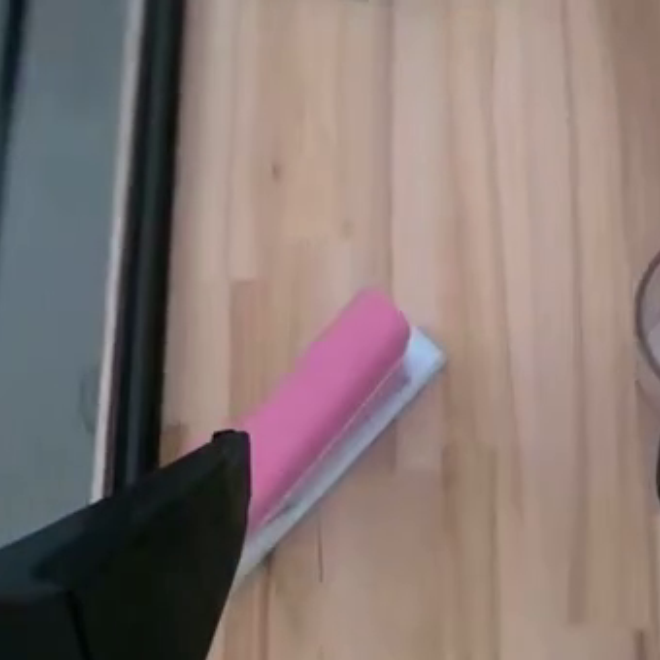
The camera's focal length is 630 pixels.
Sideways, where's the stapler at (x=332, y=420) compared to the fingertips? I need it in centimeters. 3.9cm left
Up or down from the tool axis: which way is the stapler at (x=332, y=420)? down
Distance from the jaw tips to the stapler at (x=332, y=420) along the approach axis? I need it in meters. 0.128m
